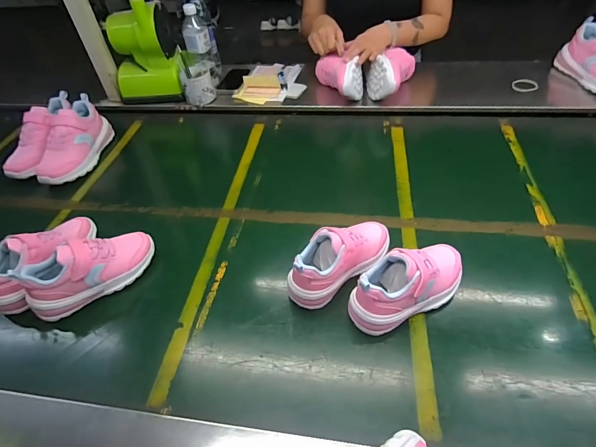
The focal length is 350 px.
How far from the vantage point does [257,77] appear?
1.003 m

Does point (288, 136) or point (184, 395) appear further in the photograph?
point (288, 136)

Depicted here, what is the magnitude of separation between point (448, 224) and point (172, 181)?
891 millimetres

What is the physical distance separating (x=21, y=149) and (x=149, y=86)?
357 mm

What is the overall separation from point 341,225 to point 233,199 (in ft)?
0.762

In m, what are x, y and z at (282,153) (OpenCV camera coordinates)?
(-0.045, -0.206, 1.038)

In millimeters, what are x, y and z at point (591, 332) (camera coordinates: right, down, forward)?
(411, 152, 500)

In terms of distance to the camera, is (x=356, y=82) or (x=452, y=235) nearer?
(x=452, y=235)

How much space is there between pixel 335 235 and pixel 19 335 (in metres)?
0.517

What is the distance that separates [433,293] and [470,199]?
0.548 metres

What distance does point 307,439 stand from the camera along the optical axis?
421mm

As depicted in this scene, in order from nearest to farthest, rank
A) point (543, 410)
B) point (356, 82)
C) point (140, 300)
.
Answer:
1. point (543, 410)
2. point (140, 300)
3. point (356, 82)

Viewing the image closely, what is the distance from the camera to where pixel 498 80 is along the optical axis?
109.8cm

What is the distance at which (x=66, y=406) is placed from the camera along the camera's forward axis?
423 millimetres

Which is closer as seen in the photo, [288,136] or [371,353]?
[371,353]

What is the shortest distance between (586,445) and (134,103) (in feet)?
3.906

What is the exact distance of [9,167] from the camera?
79.1cm

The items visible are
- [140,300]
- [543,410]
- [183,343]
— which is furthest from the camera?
[140,300]

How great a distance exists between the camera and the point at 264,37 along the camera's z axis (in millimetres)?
1626

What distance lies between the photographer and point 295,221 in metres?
0.694

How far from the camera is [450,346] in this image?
49.8 centimetres

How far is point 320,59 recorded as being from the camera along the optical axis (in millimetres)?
955

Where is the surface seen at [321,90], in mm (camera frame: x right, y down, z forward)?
(67, -377, 1003)
